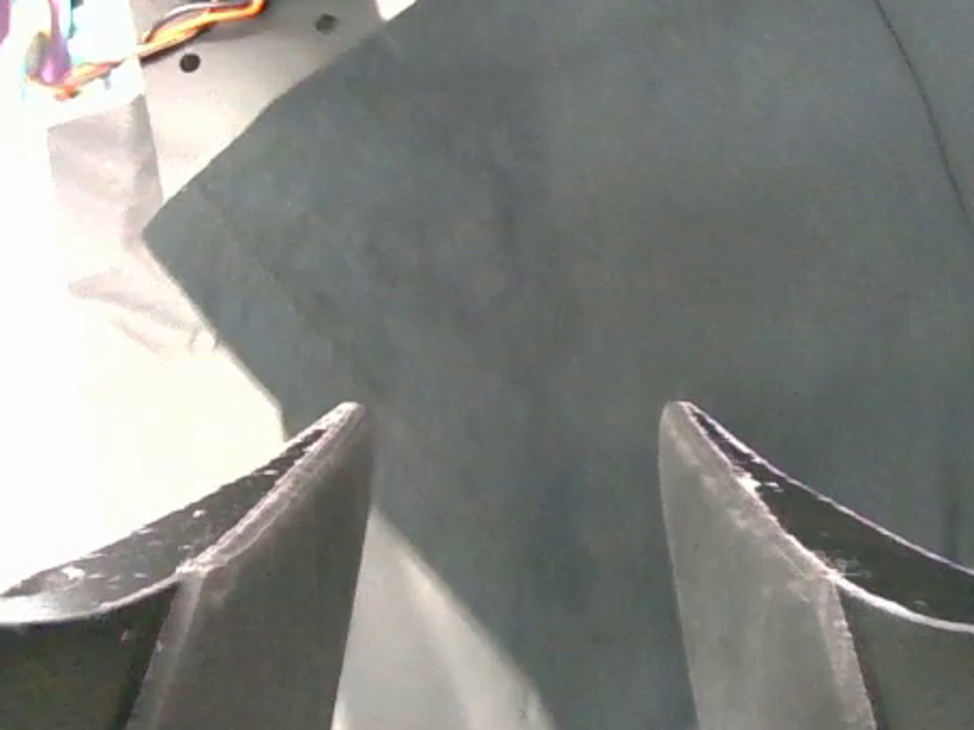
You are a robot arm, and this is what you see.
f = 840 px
What is the lateral distance, with direction, from the gripper tips to the black cloth at (809, 134)? (Unit: inches)
=> Measured left/right from the fingertips, the black cloth at (809, 134) sits 3 inches right.
In gripper-forward terms, how far away is the black cloth at (809, 134) from the tips? (Unit: inches)
=> Depth-wise, along the approach, the black cloth at (809, 134) lies in front of the fingers by 4 inches.
